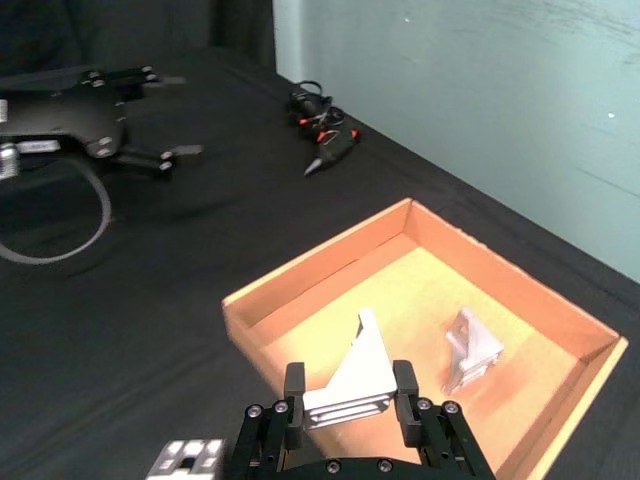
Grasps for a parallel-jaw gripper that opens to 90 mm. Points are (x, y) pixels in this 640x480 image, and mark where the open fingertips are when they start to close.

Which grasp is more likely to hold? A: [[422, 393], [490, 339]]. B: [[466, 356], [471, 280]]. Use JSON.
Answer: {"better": "A", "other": "finger_hits_object"}

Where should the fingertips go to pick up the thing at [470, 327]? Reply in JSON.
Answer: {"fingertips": [[421, 362], [516, 368]]}

